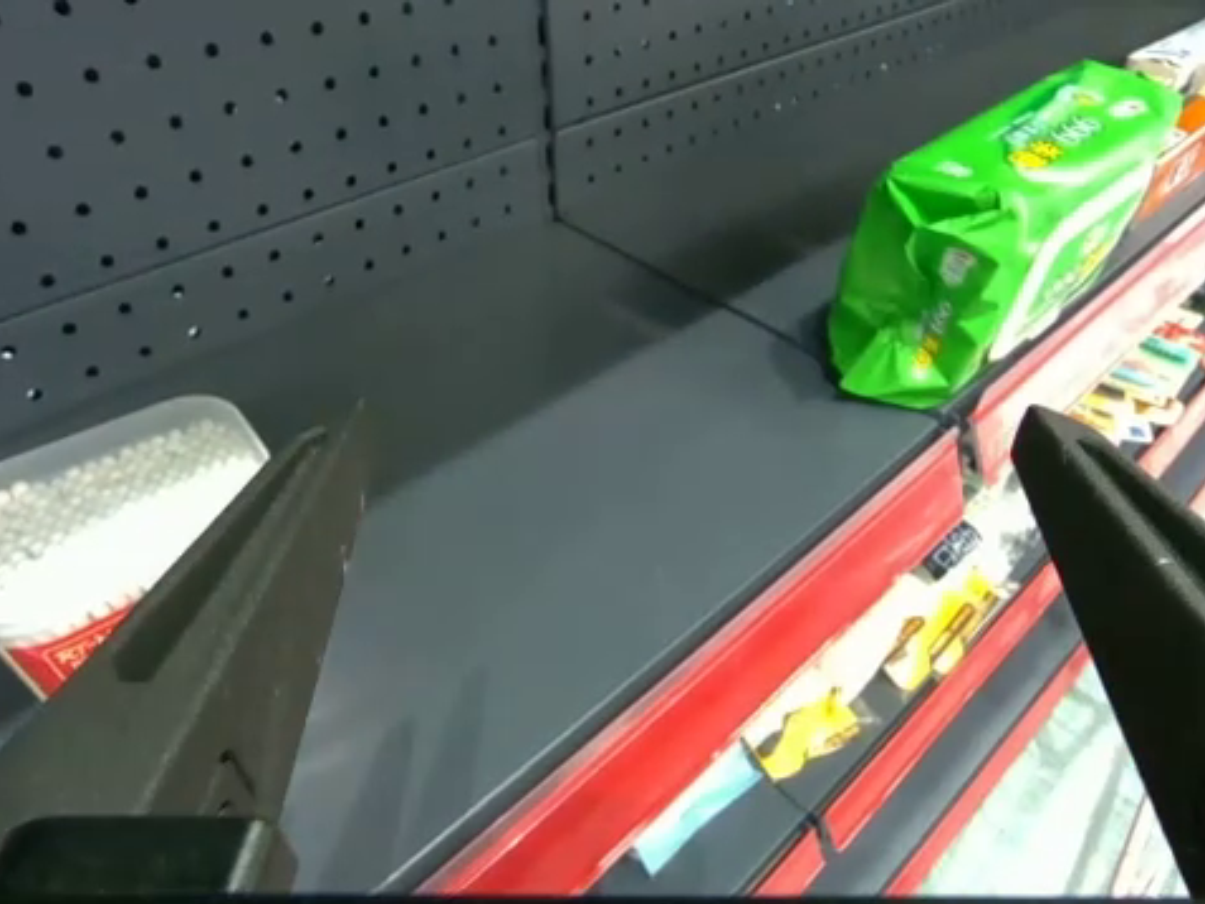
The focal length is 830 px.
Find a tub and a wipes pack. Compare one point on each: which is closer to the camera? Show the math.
Tub: pixel (84, 529), depth ≈ 24.5 cm
Wipes pack: pixel (991, 226), depth ≈ 31.8 cm
Comparison: 24.5 < 31.8
Closer: tub
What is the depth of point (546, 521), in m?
0.350
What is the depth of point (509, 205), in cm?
53.2
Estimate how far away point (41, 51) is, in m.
0.346
